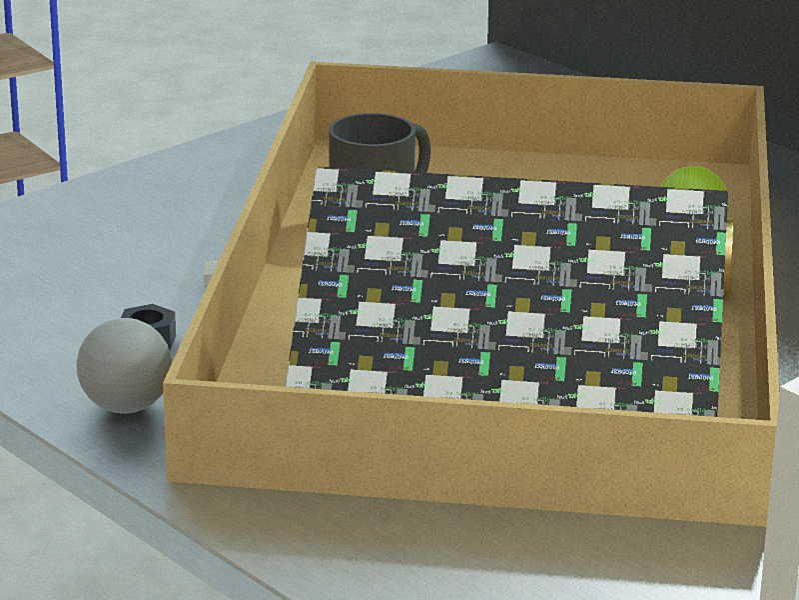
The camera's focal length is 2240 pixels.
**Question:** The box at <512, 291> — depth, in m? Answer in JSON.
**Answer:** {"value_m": 1.53}

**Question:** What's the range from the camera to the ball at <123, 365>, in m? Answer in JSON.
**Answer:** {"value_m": 1.54}

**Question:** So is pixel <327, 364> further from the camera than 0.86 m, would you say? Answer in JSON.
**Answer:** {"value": true}

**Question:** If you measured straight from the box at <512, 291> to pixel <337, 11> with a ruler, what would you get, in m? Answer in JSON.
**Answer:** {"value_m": 2.83}

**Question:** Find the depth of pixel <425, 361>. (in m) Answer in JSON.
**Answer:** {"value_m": 1.51}

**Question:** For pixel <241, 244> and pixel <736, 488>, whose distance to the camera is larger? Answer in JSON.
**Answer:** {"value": "pixel <241, 244>"}

